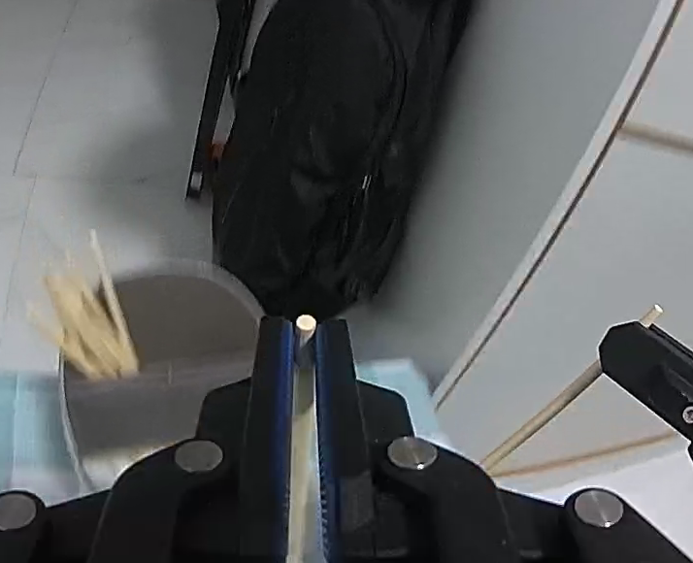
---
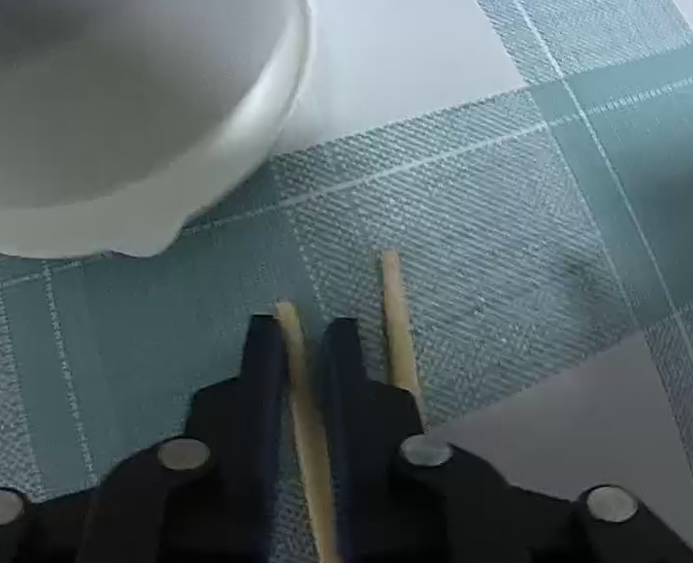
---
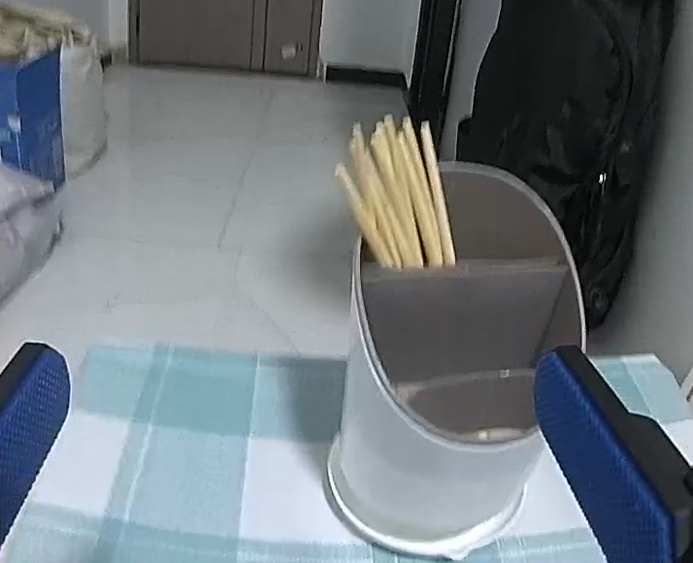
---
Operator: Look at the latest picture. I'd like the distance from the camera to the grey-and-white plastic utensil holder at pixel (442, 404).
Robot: The grey-and-white plastic utensil holder at pixel (442, 404) sits about 10.1 inches away.
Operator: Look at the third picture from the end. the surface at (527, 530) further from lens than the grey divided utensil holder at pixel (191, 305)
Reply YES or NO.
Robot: NO.
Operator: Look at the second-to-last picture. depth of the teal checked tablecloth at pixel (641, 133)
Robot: That's 6.4 inches.
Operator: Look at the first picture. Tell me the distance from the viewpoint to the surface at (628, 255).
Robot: The surface at (628, 255) sits about 19.4 inches away.
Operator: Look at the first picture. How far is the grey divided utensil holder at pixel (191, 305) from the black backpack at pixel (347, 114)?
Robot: Around 9.7 inches.
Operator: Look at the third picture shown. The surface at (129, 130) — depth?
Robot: Around 71.1 inches.
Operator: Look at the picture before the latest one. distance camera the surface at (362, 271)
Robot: Estimated at 5.7 inches.
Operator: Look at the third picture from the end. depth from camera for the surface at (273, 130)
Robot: Depth: 23.1 inches.
